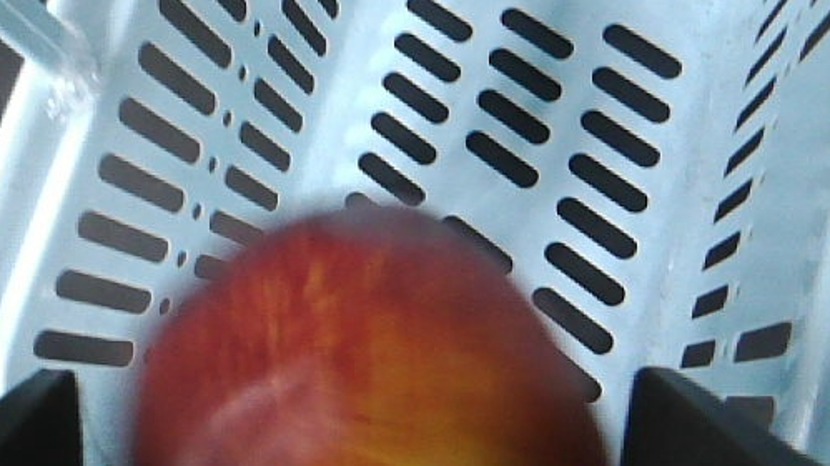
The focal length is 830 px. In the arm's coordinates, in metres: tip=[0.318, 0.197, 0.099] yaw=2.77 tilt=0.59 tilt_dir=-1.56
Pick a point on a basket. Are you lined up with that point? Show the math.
Basket: at (7, 283)
Spot straight below the gripper: (353, 436)
Gap right in the image ≈ -0.089 m
Gap up in the image ≈ 0.028 m
Image right, in the arm's axes = (cos(yaw), sin(yaw)) = (cos(2.77), sin(2.77)) = (-0.932, 0.363)
Image up, in the arm's axes = (-sin(yaw), cos(yaw)) = (-0.363, -0.932)
Move = gap right × image right + gap up × image up = -0.089 × (-0.932, 0.363) + 0.028 × (-0.363, -0.932) = (0.073, -0.058) m
Goal = tip + move = (0.318, 0.197) + (0.073, -0.058) = (0.391, 0.139) m
Distance to move = √(0.073² + (-0.058)²) = 0.093 m
Lined up (within 0.02 m)? 0.093 ≥ 0.02, so no
